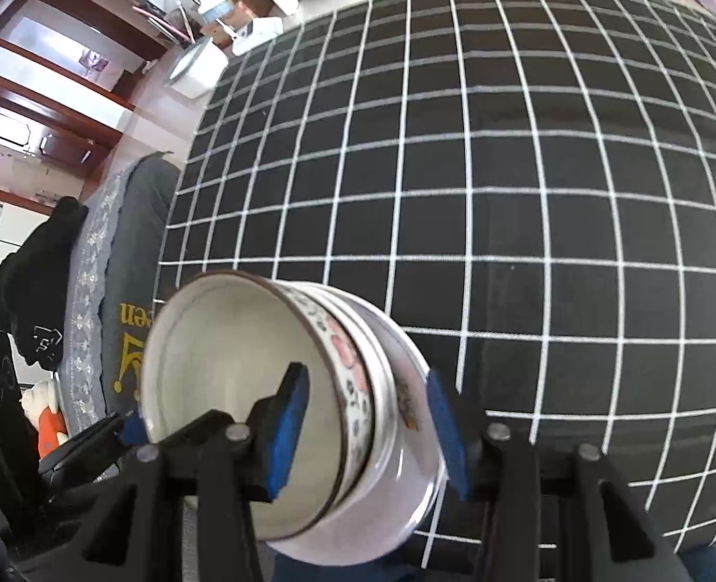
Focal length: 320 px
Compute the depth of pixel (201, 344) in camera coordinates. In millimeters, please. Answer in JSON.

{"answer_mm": 145}

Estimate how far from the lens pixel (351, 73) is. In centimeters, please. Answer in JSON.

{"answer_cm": 27.2}

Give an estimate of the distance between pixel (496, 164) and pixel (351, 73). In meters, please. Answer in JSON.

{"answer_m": 0.186}

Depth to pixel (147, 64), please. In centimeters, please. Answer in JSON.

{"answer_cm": 217.6}

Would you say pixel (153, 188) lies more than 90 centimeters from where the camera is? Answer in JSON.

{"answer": false}

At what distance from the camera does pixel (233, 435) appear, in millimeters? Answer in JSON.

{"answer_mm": 74}

